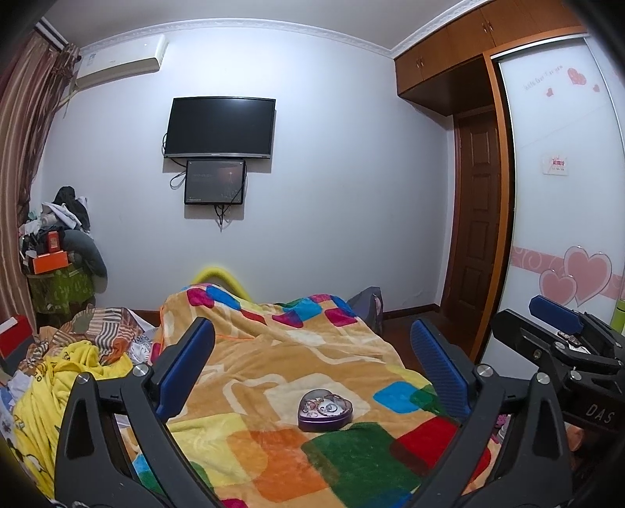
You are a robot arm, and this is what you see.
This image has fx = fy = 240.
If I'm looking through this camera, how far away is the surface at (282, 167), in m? 1.6
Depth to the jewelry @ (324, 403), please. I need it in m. 0.4
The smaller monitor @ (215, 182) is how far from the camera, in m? 1.4
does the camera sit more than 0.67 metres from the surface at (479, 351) yes
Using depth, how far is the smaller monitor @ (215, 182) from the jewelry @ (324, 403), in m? 1.4
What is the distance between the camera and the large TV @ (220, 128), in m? 1.3
